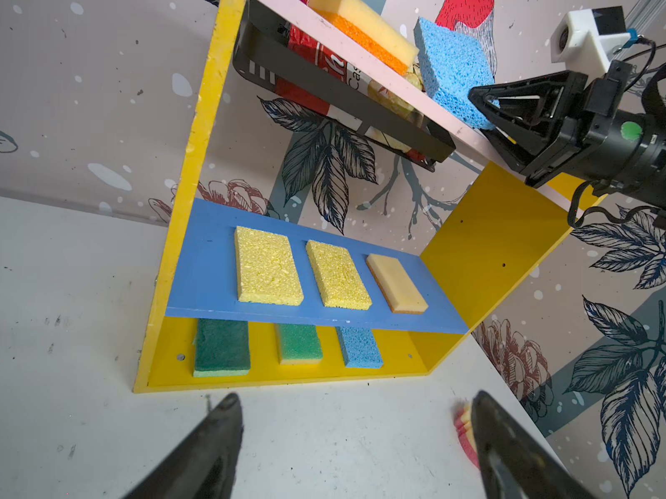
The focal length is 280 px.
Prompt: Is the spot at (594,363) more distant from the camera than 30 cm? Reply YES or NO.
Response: YES

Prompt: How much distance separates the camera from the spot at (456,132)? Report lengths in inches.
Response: 9.9 in

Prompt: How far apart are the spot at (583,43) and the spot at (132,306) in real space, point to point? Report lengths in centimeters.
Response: 60.2 cm

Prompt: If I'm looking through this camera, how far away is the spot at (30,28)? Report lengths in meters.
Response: 0.404 m

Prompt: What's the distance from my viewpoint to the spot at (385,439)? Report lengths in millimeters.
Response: 445 mm

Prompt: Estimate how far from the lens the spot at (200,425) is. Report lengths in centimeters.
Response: 8.2 cm

